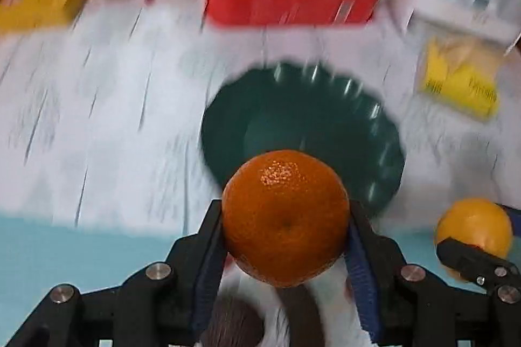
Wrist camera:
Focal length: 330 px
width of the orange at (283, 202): 4.1 centimeters
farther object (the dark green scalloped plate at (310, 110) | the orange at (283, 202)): the dark green scalloped plate
